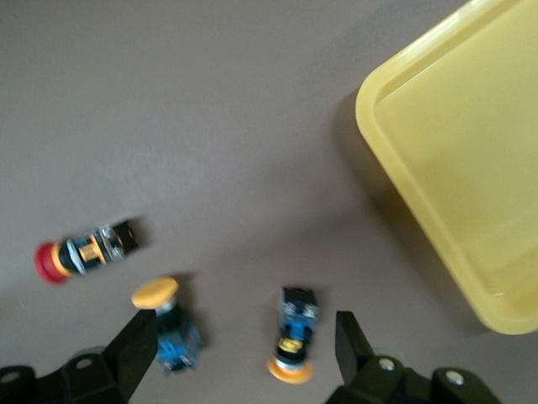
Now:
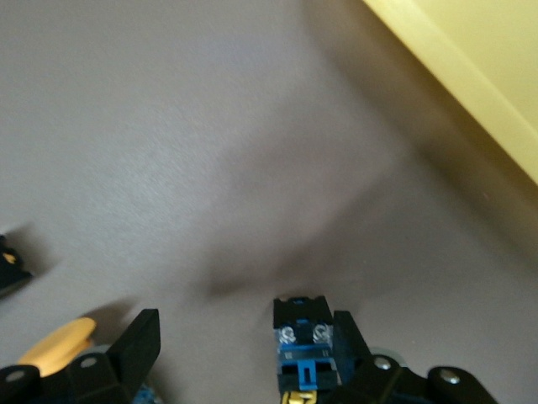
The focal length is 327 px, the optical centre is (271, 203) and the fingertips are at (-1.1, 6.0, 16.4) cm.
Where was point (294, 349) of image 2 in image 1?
[293, 316]
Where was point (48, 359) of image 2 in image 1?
[152, 300]
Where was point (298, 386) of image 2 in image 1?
[289, 336]
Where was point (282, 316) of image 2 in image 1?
[289, 297]
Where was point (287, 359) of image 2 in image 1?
[288, 321]
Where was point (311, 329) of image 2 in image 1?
[303, 306]
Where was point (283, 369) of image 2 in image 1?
[286, 326]
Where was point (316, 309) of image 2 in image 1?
[307, 296]
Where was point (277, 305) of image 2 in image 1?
[286, 291]
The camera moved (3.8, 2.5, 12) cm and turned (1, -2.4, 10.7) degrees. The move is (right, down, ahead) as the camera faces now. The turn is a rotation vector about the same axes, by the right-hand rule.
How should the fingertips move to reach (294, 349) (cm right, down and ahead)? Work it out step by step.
Same point in image 1: (293, 316)
Lens distortion: small
Without the rotation = (293, 316) rotated by (-1, 2.4, -10.7) degrees = (328, 316)
Shift in x = 328 - 294 = 34 px
Pixels from centre = 328 - 271 = 57 px
Depth = (focal length * move right - pixels from centre * move ahead) / shift = (327 * 3.8 - 57 * 12) / 34 = (1242.6 - 684) / 34 = 558.6 / 34 = 16.4 cm
Right of the camera = (x - centre x) * depth / focal length = (294 - 271) * 16.4 / 327 = 1.2 cm
Down from the camera = (y - centre y) * depth / focal length = (349 - 203) * 16.4 / 327 = 7.3 cm
From the fingertips = (right, down, depth) - fingertips = (1.2, 7.3, 16.4) - (-1.1, 6.0, 16.4) = (2.3, 1.3, 0.0) cm
Is that point where the fingertips would close? maybe
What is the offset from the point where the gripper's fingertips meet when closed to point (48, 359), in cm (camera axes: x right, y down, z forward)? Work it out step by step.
Same point in image 1: (152, 300)
Lens distortion: small
Without the rotation = (152, 300) rotated by (-1, 2.4, -10.7) degrees = (187, 324)
Shift in x = 187 - 48 = 139 px
Pixels from centre = 187 - 271 = -84 px
Depth = (focal length * move right - pixels from centre * move ahead) / shift = (327 * 3.8 - (-84) * 12) / 139 = (1242.6 - (-1008)) / 139 = 2250.6 / 139 = 16.2 cm
Right of the camera ~ -11.2 cm
Down from the camera ~ 7.9 cm
From the fingertips = (right, down, depth) - fingertips = (-11.2, 7.9, 16.2) - (-1.1, 6.0, 16.4) = (-10.1, 1.9, -0.2) cm
Is that point where the fingertips would close? no
